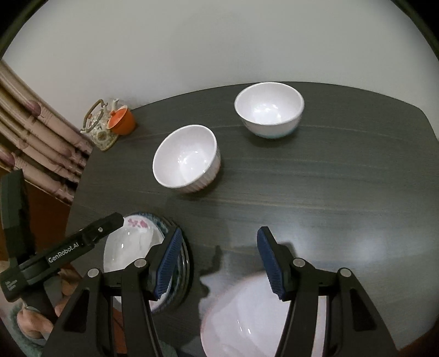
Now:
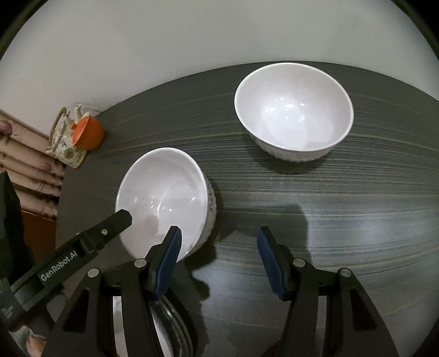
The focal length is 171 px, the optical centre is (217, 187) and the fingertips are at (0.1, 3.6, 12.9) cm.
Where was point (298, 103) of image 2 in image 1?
[275, 107]
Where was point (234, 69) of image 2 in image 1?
[236, 87]
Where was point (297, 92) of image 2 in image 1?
[275, 100]
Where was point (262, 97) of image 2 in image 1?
[253, 103]
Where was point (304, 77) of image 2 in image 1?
[278, 90]
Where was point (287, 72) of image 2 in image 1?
[268, 87]
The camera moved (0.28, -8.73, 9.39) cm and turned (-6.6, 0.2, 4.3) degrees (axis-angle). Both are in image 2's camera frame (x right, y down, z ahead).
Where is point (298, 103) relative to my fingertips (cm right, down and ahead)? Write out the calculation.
In image 1: (275, 107)
Lens distortion: too large to triangulate
Depth ≈ 15.1 cm
Right of the camera ≈ 8.6 cm
Down from the camera ≈ -9.0 cm
Offset = (right, down, depth) − fingertips = (8.6, -9.0, 15.1) − (0.1, 3.6, 12.9) = (8.5, -12.6, 2.2) cm
Between the fingers? no
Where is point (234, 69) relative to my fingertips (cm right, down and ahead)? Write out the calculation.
In image 1: (236, 87)
Lens distortion: large, but it mostly cancels out here
With the camera's turn undone = (236, 87) rotated by (6.6, -0.2, -4.3) degrees = (228, 57)
Shift in y = 57 − 69 = -12 px
Pixels from centre = 57 − 187 = -130 px
Depth = (focal length × move down − pixels from centre × move ahead) / shift = (171 × (-8.73) − (-130) × 9.39) / (-12) = (-1492.83 − (-1220.7)) / (-12) = -272.13 / (-12) = 22.7 cm
Right of the camera ≈ 2.7 cm
Down from the camera ≈ -18.9 cm
Offset = (right, down, depth) − fingertips = (2.7, -18.9, 22.7) − (0.1, 3.6, 12.9) = (2.6, -22.5, 9.8) cm
Between the fingers? no
